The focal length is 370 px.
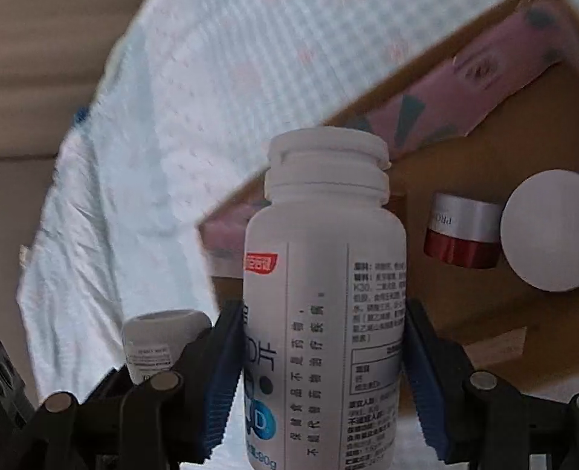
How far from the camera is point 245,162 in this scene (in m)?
0.412

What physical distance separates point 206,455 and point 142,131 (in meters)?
0.640

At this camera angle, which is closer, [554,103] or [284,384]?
[284,384]

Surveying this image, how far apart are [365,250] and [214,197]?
15.16 inches

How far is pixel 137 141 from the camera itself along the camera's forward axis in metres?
0.630

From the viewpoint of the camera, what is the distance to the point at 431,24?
24.0cm

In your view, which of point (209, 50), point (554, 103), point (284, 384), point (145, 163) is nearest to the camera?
point (284, 384)

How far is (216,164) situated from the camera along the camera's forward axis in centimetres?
45.3

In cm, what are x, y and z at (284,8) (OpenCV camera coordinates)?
(-1.0, -24.4, 34.7)

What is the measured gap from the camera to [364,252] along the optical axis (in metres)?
0.094

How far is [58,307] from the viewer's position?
857 millimetres

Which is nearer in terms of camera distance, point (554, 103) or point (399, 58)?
point (554, 103)

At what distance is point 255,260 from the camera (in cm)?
10.3

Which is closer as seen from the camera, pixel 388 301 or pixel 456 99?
pixel 388 301

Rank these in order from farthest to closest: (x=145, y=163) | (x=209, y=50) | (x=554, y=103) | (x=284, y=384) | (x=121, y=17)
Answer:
(x=121, y=17) → (x=145, y=163) → (x=209, y=50) → (x=554, y=103) → (x=284, y=384)

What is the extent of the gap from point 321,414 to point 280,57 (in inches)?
14.00

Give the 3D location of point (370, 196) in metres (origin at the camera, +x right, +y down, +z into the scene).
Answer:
(0.023, -0.011, 0.102)

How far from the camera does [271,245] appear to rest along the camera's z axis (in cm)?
9.8

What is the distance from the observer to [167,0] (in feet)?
1.777

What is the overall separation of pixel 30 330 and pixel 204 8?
979mm

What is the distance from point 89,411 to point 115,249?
0.749 meters

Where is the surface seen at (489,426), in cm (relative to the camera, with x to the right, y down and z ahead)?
(3.9, 4.0, 5.9)

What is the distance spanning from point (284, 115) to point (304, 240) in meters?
0.296
